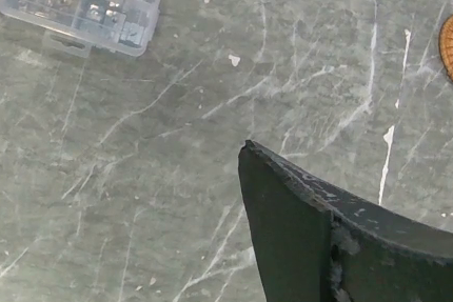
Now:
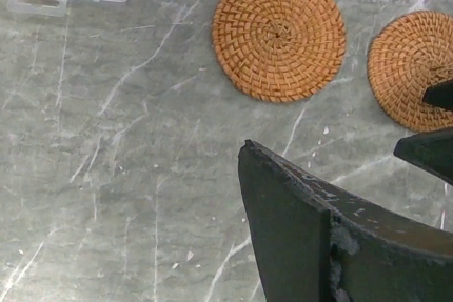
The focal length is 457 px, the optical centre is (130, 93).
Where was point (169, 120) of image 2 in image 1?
[154, 161]
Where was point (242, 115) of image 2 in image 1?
[215, 168]
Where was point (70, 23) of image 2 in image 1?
[86, 65]
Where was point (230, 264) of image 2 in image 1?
[185, 294]
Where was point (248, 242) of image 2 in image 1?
[204, 276]
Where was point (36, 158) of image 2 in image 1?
[36, 172]
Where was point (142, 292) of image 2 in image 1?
out of view
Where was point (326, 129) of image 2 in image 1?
hidden
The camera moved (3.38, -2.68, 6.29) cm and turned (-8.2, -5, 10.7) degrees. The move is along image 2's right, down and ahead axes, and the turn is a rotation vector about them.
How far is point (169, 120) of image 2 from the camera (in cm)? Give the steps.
Match in image 1: (154, 161)
Lens distortion: small
Corrected for the turn = (154, 161) rotated by (8.2, 5, -10.7) degrees = (200, 86)
Shift in y = 86 - 120 = -34 px
Pixels from centre = 86 - 93 = -7 px
Depth = (focal length * move down - pixels from centre * move ahead) / shift = (457 * (-2.68) - (-7) * 6.29) / (-34) = (-1224.76 - (-44.03)) / (-34) = -1180.73 / (-34) = 34.7 cm
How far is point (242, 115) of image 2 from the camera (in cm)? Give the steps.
Match in image 1: (215, 168)
Lens distortion: small
Corrected for the turn = (215, 168) rotated by (8.2, 5, -10.7) degrees = (262, 82)
Shift in y = 82 - 115 = -33 px
Pixels from centre = 82 - 93 = -11 px
Depth = (focal length * move down - pixels from centre * move ahead) / shift = (457 * (-2.68) - (-11) * 6.29) / (-33) = (-1224.76 - (-69.19)) / (-33) = -1155.57 / (-33) = 35.0 cm
